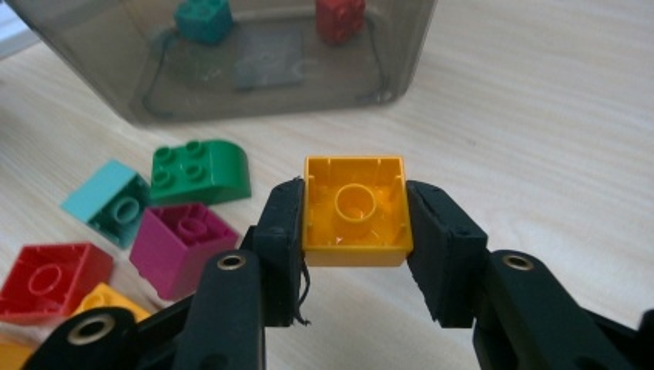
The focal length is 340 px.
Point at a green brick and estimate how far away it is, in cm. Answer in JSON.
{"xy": [202, 170], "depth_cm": 17.2}
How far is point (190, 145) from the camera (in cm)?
18.2
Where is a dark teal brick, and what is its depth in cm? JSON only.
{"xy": [204, 19], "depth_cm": 15.6}
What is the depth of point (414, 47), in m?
0.182
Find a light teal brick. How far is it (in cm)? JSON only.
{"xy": [107, 202], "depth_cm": 15.5}
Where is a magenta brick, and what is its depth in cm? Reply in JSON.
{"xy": [182, 245], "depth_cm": 13.9}
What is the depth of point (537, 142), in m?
0.200
